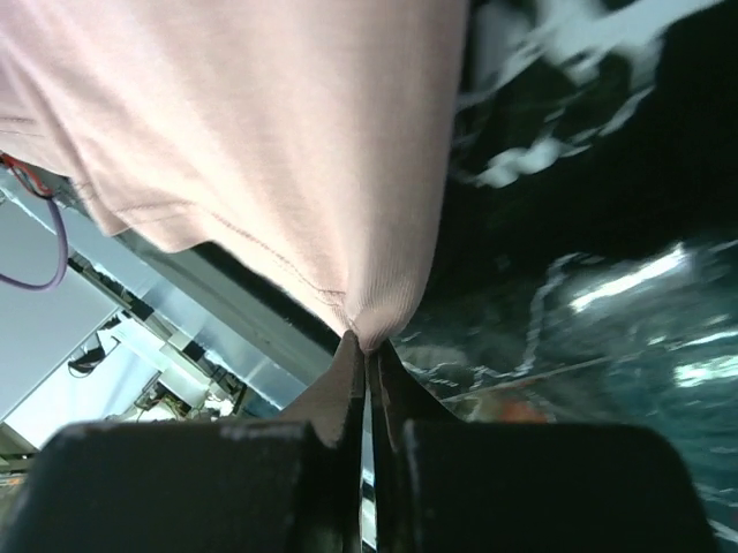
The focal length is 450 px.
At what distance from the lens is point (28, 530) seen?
30 millimetres

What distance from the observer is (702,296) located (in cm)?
6.9

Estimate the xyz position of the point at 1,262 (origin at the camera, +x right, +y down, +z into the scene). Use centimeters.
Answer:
(-146.2, -7.6, 175.5)

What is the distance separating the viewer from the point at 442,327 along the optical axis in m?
0.13

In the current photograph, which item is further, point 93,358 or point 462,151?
point 93,358

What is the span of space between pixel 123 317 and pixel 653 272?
2295 millimetres

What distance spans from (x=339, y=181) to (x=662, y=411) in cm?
8.7

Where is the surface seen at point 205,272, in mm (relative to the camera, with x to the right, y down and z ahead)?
(-99, -5, 266)

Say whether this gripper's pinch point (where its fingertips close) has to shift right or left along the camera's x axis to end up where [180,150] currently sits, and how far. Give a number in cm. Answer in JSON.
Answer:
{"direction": "left", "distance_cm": 5.4}

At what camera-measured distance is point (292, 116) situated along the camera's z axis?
0.09 m

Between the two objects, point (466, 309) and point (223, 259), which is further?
point (223, 259)

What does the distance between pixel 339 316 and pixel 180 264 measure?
0.605 feet

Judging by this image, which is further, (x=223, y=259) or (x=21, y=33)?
(x=223, y=259)

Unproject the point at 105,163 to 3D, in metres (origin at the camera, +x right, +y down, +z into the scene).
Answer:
(-0.094, -0.041, 0.156)

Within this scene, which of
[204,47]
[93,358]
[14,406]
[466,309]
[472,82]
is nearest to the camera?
[472,82]

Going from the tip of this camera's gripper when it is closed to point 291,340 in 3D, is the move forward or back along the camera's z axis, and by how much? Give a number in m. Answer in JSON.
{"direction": "forward", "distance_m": 0.120}

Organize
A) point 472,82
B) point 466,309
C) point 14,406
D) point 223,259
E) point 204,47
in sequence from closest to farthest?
point 472,82 < point 204,47 < point 466,309 < point 223,259 < point 14,406

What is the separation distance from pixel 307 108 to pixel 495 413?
4.93 inches

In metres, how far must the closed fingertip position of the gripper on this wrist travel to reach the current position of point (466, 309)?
0.04

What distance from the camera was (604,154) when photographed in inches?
2.40

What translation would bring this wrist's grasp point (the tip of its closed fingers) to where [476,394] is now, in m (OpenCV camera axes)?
(0.038, 0.021, 0.011)

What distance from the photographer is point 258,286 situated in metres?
0.23

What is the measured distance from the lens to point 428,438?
33 mm

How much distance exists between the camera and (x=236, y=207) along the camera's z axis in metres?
0.13

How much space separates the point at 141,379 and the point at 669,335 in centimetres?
311.5

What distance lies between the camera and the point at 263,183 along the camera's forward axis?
0.11m

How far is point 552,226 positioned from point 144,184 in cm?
13.7
